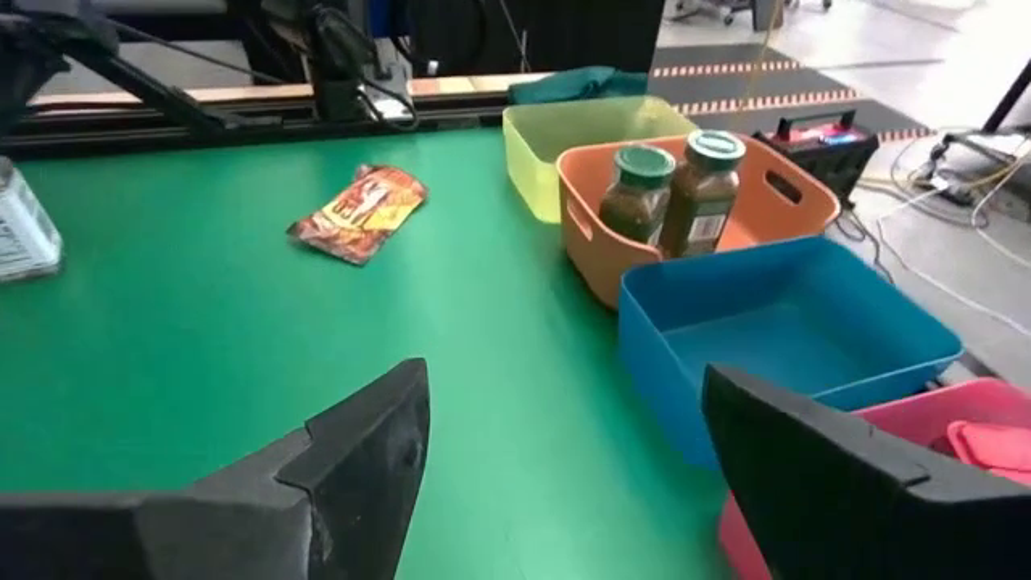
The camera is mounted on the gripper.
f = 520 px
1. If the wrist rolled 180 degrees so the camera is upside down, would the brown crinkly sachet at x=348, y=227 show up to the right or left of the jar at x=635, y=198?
right
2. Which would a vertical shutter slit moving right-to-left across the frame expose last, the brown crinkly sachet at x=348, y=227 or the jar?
the brown crinkly sachet
